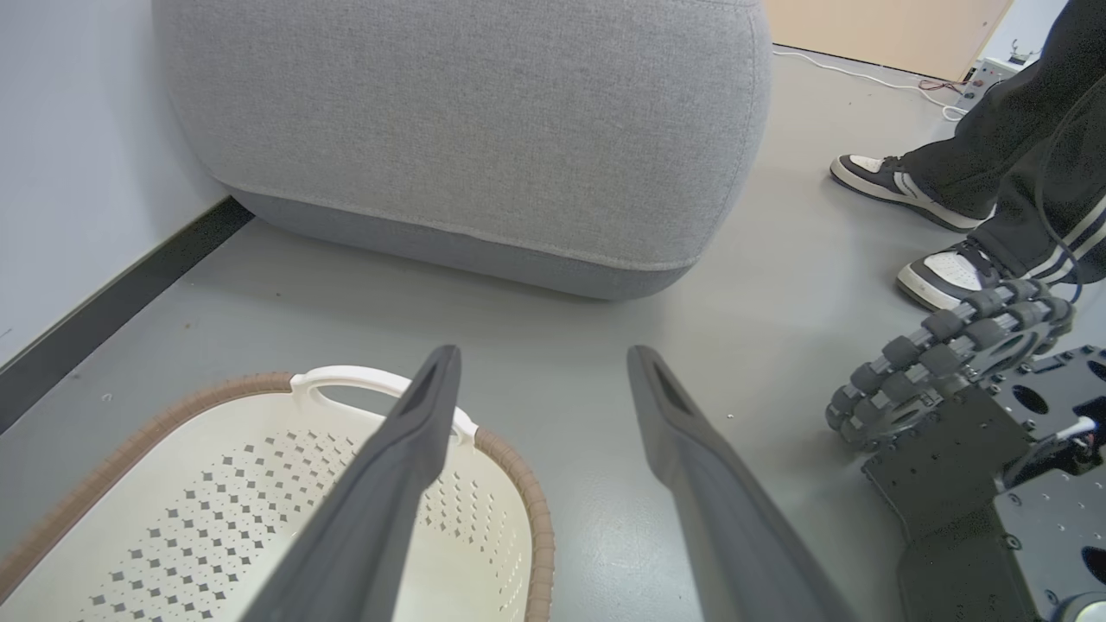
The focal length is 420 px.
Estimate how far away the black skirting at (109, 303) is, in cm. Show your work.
True size ≈ 4.0 cm
Edges: (98, 291), (126, 323)
Apparent size = √((126 − 98)² + (323 − 291)²) = 43 px
Distance = focal length × true size / apparent size = 420 × 4.0 / 43 = 39.1 cm
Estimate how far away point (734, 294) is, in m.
0.55
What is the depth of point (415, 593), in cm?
28.5
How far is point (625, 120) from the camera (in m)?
0.31
